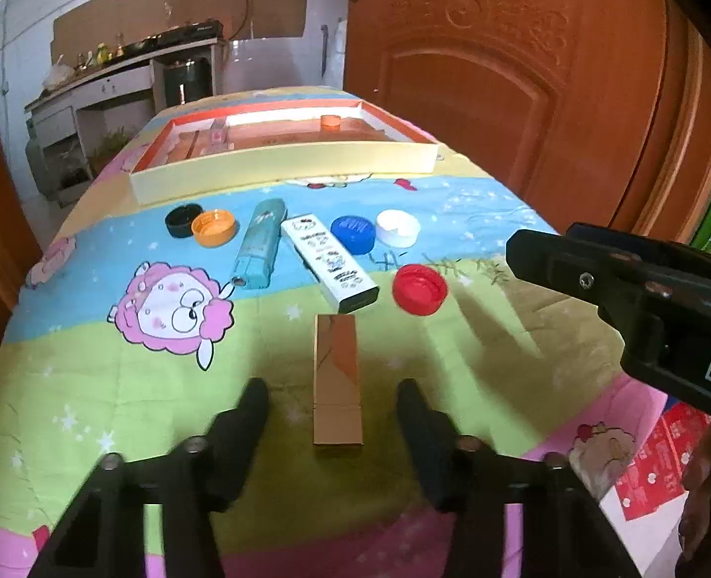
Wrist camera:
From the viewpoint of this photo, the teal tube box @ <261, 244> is 17 cm away.
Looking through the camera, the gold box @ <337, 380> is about 11 cm away.
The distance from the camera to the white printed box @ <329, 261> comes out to 17 cm.
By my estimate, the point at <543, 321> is 17 cm from the camera.
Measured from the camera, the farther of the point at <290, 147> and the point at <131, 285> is the point at <290, 147>.
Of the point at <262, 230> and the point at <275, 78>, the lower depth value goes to the point at <262, 230>.
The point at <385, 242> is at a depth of 20 cm.
